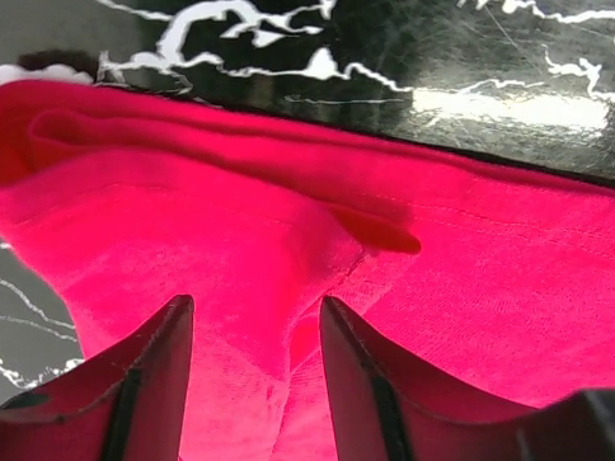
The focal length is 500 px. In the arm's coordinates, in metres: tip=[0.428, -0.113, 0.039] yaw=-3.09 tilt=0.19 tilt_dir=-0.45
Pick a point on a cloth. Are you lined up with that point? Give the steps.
Cloth: pixel (233, 188)
Where the gripper would land: (266, 259)
Gap right in the image ≈ -0.011 m
Gap up in the image ≈ 0.028 m
Image right, in the arm's axes = (cos(yaw), sin(yaw)) = (cos(-3.09), sin(-3.09)) = (-0.999, -0.052)
Image up, in the arm's axes = (-sin(yaw), cos(yaw)) = (0.052, -0.999)
Move = gap right × image right + gap up × image up = -0.011 × (-0.999, -0.052) + 0.028 × (0.052, -0.999) = (0.012, -0.027) m
New position = tip + move = (0.428, -0.113) + (0.012, -0.027) = (0.440, -0.140) m
Distance to move = √(0.012² + (-0.027)²) = 0.030 m
Lined up (within 0.02 m)? 0.030 ≥ 0.02, so no
